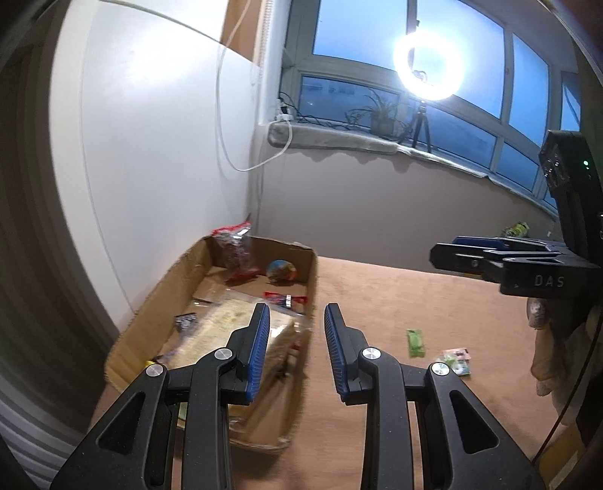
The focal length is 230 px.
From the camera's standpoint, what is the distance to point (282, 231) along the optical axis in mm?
867

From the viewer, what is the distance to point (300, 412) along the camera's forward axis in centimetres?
13.9

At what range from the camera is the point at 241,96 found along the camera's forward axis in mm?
483

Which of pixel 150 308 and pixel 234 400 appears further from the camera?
pixel 150 308

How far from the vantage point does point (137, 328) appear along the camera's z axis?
183 mm

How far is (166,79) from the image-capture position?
20.7 centimetres

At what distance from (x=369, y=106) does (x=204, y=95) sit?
1.202 metres

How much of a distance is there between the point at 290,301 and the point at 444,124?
1.652 meters

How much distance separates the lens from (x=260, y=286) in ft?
1.082

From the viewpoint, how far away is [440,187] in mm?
700

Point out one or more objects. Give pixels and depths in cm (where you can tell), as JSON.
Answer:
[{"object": "cracker pack", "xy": [226, 328]}, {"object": "cardboard box", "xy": [150, 301], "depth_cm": 20.9}]

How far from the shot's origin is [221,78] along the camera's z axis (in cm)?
35.6

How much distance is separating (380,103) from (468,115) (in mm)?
731

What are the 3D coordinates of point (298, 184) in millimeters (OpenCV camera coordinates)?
(5, -221, 762)

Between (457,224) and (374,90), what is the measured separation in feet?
3.153

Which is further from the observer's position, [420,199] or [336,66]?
[336,66]

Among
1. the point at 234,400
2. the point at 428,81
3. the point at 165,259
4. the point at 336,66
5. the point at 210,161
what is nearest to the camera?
the point at 234,400

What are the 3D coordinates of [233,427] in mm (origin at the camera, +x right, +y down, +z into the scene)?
(-48, 135, 134)
